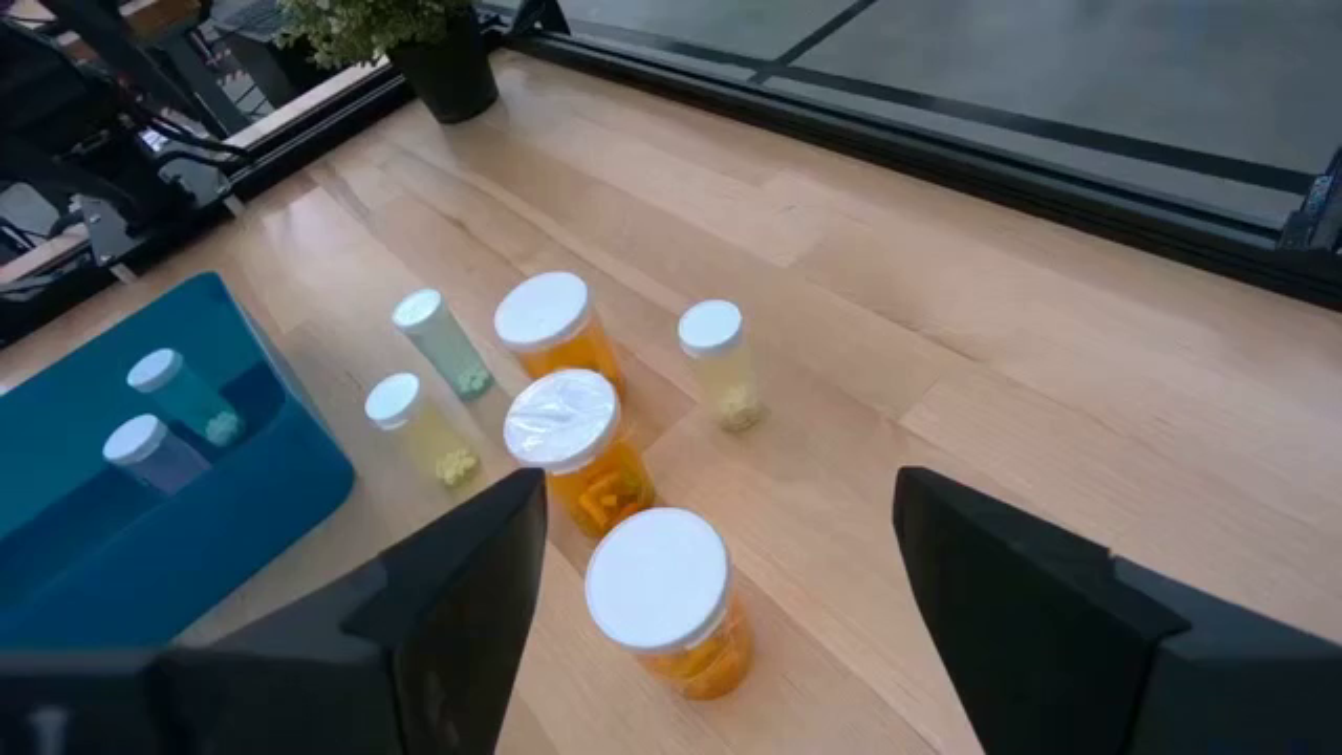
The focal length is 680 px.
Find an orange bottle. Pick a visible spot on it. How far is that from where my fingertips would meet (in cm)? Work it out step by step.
Where the fingertips would meet: pixel (733, 492), depth: about 10.9 cm
Orange bottle: pixel (661, 592), depth: about 21.3 cm
Forward = object depth - fingertip depth = 21.3 - 10.9 = 10.4 cm
Right of the fingertips: about -1.3 cm
Down from the fingertips: about 4.9 cm
Straight-line distance = sqrt(forward^2 + right^2 + down^2) = sqrt(10.4^2 + (-1.3)^2 + 4.9^2) = 11.6 cm
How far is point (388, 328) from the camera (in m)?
0.468
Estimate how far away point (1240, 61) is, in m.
1.765
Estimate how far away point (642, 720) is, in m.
0.254
